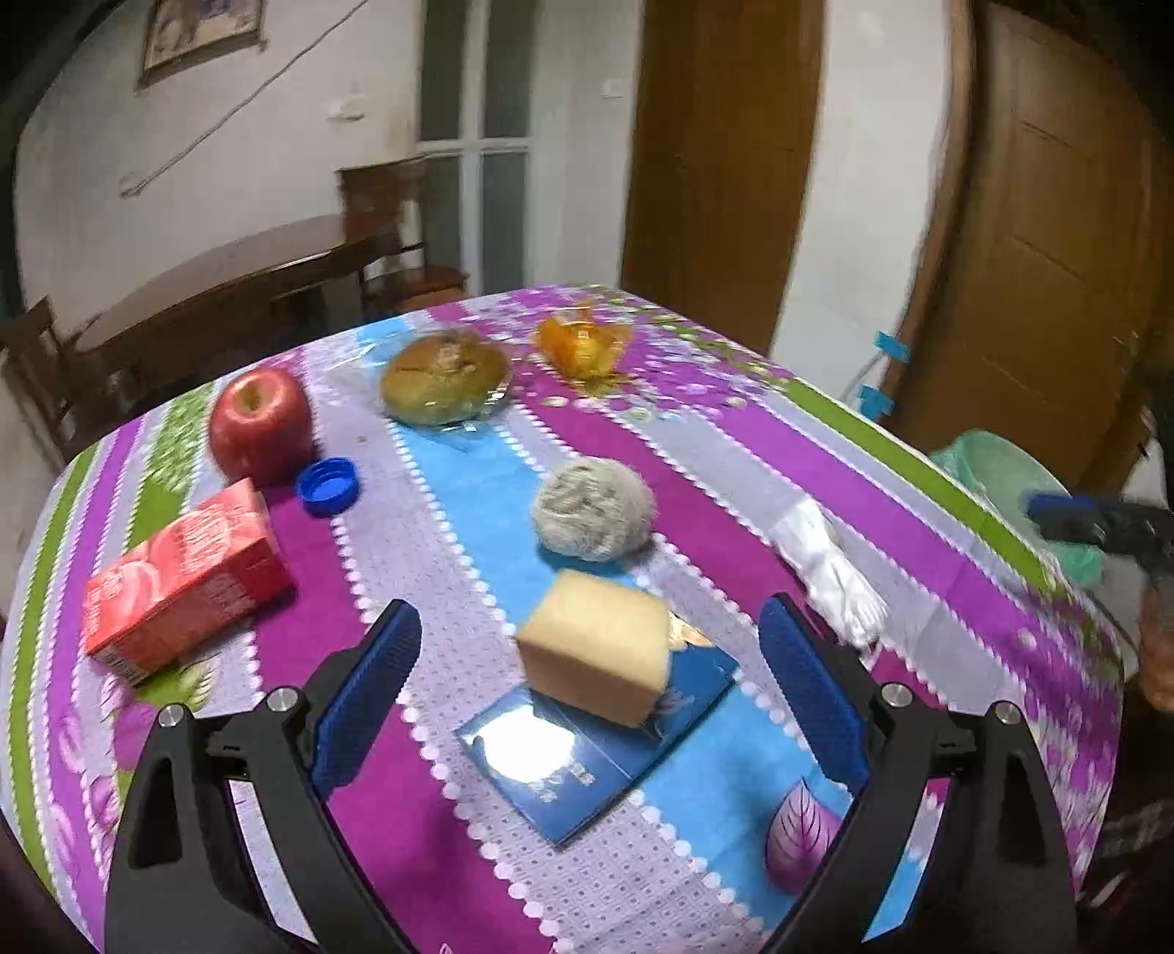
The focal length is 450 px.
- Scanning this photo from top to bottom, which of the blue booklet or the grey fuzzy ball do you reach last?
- the blue booklet
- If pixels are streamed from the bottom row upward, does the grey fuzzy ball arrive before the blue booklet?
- no
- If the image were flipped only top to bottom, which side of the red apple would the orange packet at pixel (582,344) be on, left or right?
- right
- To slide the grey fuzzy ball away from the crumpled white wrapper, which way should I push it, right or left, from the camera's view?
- left
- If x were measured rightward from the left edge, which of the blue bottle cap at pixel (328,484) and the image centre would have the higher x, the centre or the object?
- the centre
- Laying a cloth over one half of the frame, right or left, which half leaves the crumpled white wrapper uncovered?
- left
